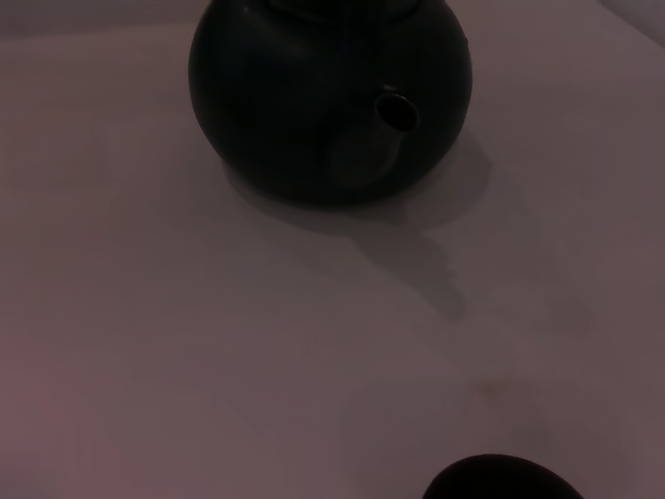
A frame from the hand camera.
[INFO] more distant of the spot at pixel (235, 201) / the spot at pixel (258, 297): the spot at pixel (235, 201)
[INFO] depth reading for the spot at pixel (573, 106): 15.1 inches
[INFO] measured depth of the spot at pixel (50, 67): 15.1 inches
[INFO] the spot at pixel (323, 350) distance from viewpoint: 9.5 inches
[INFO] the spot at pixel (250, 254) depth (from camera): 10.9 inches
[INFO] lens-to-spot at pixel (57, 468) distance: 7.9 inches
